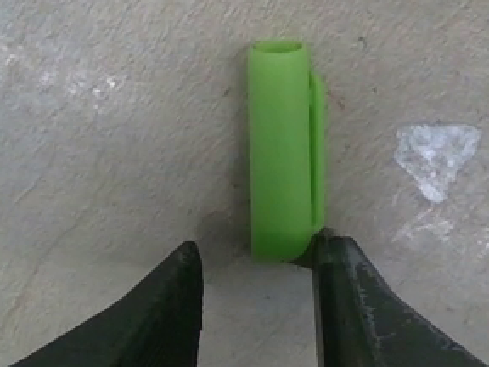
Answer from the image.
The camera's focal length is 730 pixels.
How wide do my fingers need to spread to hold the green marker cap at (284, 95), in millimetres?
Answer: My estimate is 14 millimetres.
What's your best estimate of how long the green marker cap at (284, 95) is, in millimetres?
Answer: Estimated 43 millimetres.
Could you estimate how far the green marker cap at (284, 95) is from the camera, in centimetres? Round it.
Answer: About 13 centimetres from the camera.
